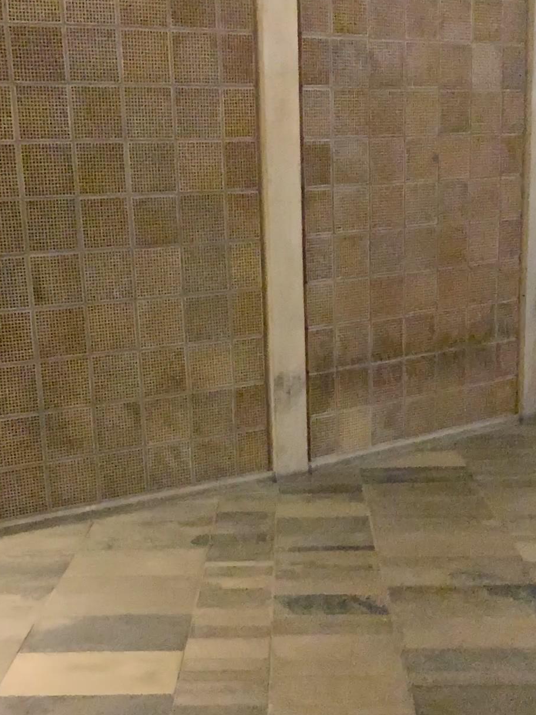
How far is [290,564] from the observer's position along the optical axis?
4.01 meters

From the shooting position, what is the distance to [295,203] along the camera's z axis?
4903 millimetres

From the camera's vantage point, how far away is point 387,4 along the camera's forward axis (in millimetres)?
5014

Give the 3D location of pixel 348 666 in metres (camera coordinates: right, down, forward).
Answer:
(0.27, 1.04, 3.16)

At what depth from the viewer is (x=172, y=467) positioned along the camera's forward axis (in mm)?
4878

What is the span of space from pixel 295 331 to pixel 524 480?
143 centimetres

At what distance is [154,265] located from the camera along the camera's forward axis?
4626 millimetres

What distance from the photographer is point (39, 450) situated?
453 centimetres

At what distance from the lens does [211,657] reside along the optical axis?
10.7 ft

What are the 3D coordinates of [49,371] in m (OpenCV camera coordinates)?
(-1.05, 0.06, 4.47)

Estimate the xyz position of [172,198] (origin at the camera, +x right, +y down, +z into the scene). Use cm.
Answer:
(-47, -78, 461)

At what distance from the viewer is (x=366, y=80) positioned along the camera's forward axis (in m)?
5.02

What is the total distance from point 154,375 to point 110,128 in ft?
4.02

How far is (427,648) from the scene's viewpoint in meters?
3.24

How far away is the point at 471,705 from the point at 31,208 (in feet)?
9.35
